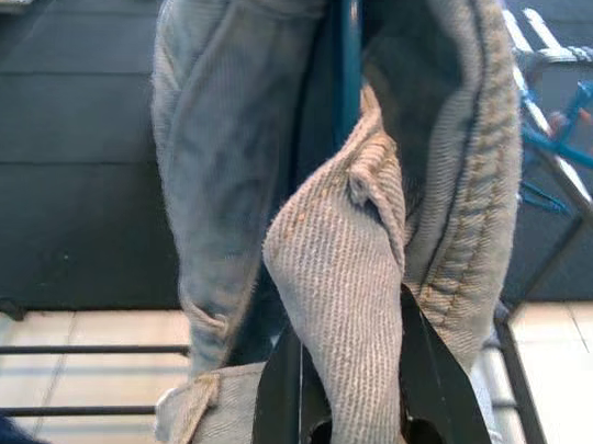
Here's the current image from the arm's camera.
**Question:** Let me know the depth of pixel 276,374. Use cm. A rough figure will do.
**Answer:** From the viewpoint of this photo, pixel 276,374 is 7 cm away.

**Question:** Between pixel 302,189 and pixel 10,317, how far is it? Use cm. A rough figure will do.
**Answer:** From pixel 10,317 to pixel 302,189 it is 98 cm.

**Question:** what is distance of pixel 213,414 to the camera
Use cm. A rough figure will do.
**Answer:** The camera is separated from pixel 213,414 by 11 cm.

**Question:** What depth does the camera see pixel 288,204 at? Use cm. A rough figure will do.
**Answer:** Looking through the camera, pixel 288,204 is about 7 cm away.

